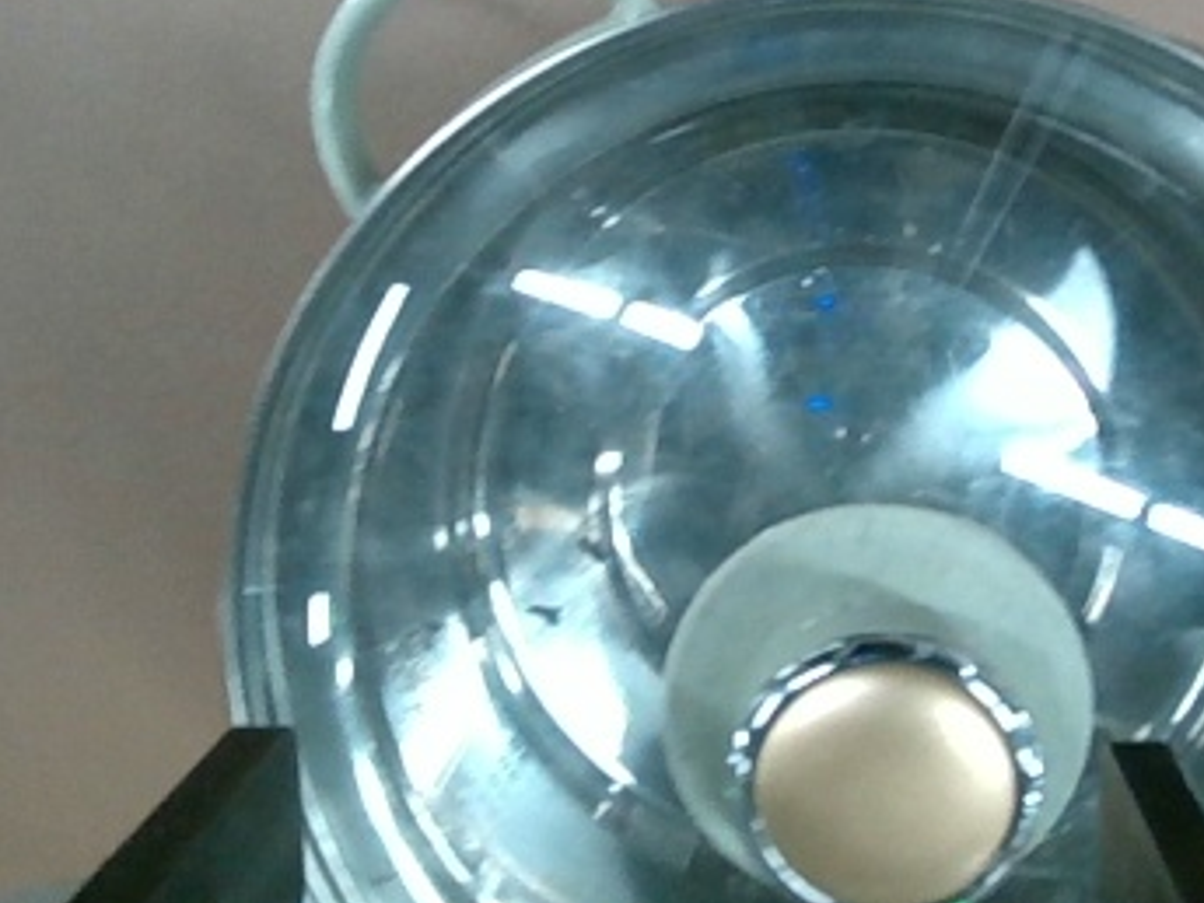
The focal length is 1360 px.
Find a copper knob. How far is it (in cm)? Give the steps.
Location: (883, 782)
Endpoints: (757, 821), (1012, 757)
Size in the image = sqrt((1012 - 757)**2 + (821 - 757)**2) = 263 px
Physical size ~ 3.7 cm
Distance = focal length * physical size / size in the image = 1360 * 3.7 / 263 = 19.1 cm
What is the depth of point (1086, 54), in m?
0.241
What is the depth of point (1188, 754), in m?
0.316
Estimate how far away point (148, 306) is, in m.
0.384
